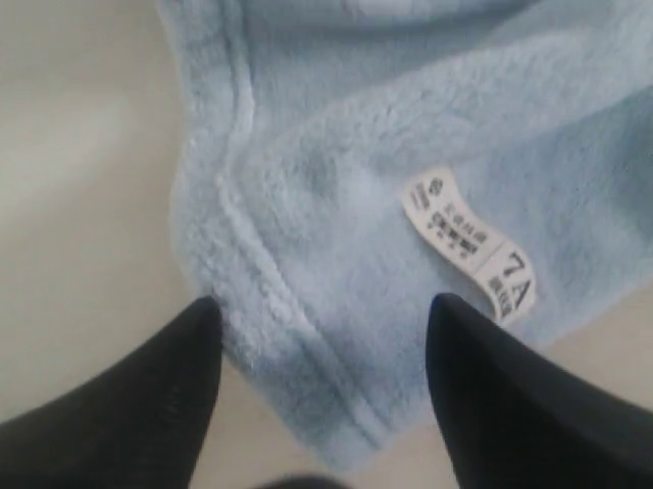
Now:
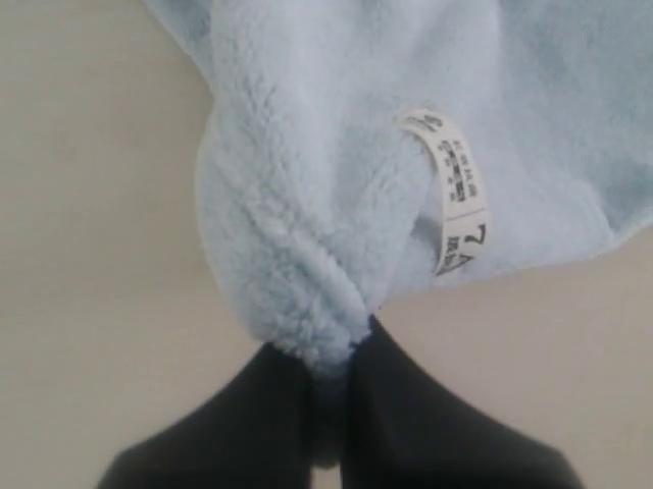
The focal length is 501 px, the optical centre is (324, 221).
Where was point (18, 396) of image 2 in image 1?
out of view
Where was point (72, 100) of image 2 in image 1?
out of view
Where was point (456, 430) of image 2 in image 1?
on the gripper
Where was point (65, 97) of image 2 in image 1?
out of view
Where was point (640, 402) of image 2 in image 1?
out of view
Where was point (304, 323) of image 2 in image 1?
moved
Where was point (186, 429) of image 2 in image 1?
on the gripper
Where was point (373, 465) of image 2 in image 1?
on the gripper
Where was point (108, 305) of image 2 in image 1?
out of view
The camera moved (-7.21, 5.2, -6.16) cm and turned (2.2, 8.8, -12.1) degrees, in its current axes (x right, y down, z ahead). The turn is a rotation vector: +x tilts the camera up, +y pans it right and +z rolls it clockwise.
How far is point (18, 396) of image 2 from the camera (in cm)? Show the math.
In image 1: out of view, so can't triangulate
Depth by eye ≈ 22.1 cm
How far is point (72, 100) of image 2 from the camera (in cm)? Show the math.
In image 1: out of view, so can't triangulate
Depth by eye ≈ 20.6 cm
